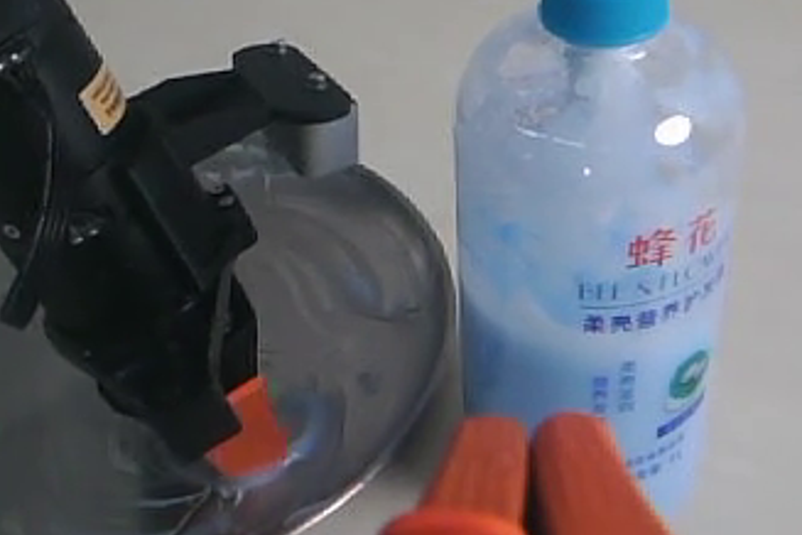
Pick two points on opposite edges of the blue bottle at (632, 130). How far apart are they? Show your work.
Physical span ≈ 8.6 cm
Edges: (456, 113), (742, 141)
Span in the image = √((742 − 456)² + (141 − 113)²) = 287 px
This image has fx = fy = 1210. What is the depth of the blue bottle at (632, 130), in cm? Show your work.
Depth = focal length × physical span / span in the image = 1210 × 8.6 / 287 = 36.3 cm
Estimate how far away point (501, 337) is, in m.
0.387
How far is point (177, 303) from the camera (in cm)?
39.1
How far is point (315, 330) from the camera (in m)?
0.521
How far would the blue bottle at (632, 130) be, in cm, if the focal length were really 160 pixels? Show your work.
Depth = focal length × physical span / span in the image = 160 × 8.6 / 287 = 4.8 cm
